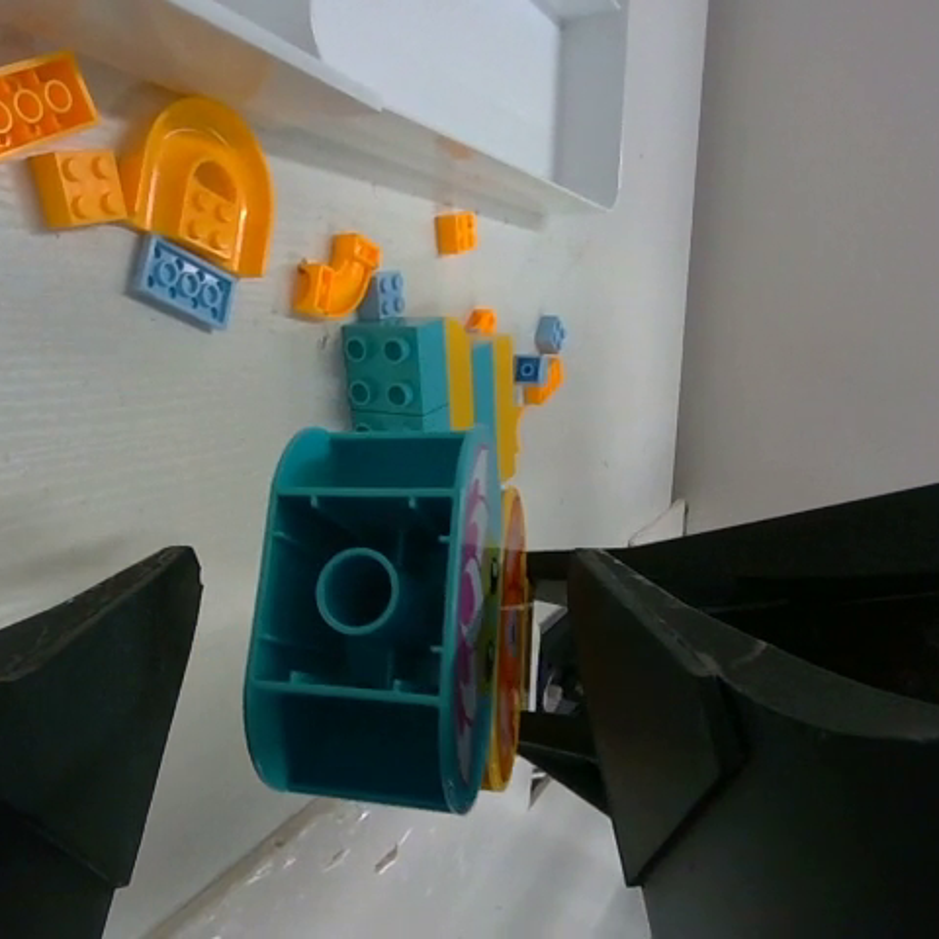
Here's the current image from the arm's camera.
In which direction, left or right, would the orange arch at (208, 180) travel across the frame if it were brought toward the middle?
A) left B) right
B
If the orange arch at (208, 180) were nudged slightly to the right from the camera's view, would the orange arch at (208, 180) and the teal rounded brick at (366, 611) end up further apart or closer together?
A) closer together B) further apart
A
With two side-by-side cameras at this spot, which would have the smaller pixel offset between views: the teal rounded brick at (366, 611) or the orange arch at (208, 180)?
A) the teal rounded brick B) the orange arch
B
